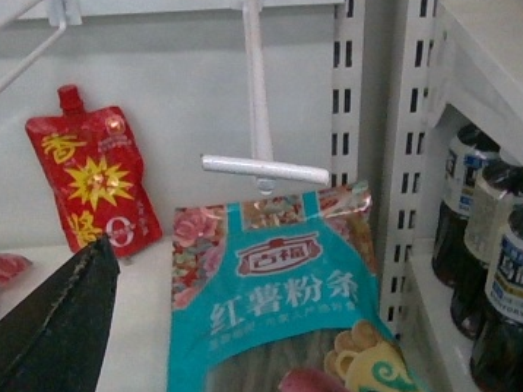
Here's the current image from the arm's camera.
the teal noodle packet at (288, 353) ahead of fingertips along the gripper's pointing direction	0.21 meters
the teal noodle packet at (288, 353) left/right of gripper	left
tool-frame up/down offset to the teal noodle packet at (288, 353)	down: 0.28 meters
